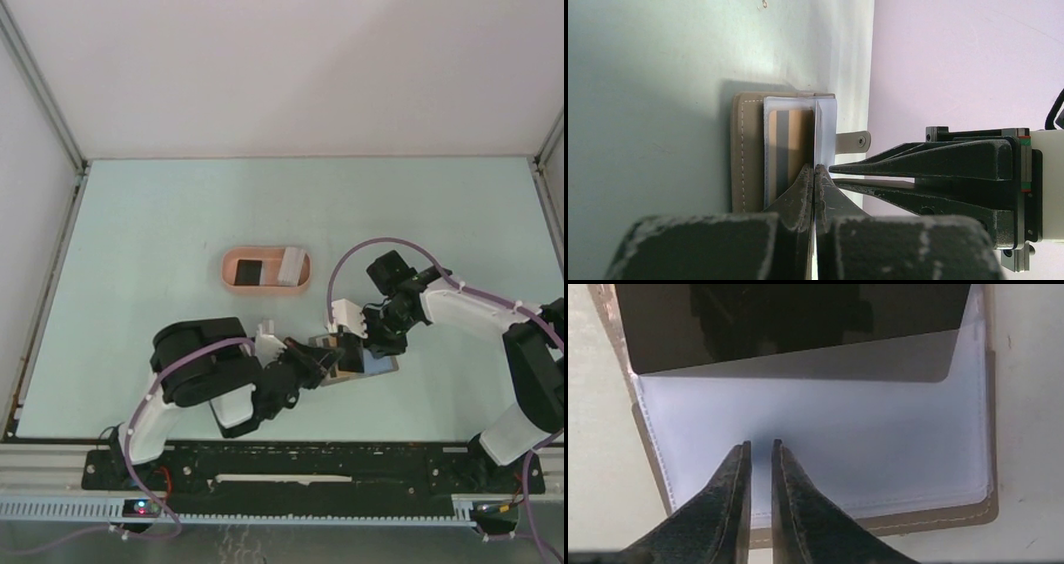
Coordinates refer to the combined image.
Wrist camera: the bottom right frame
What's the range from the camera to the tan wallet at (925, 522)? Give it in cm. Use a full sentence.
In this image, the depth of the tan wallet at (925, 522) is roughly 17.0 cm.
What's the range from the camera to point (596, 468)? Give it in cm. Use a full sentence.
In this image, the depth of point (596, 468) is roughly 16.2 cm.
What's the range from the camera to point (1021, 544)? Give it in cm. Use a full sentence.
In this image, the depth of point (1021, 544) is roughly 18.3 cm.
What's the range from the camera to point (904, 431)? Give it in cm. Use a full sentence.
In this image, the depth of point (904, 431) is roughly 15.1 cm.
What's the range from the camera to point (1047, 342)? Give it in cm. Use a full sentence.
In this image, the depth of point (1047, 342) is roughly 14.8 cm.
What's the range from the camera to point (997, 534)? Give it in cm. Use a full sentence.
In this image, the depth of point (997, 534) is roughly 18.0 cm.
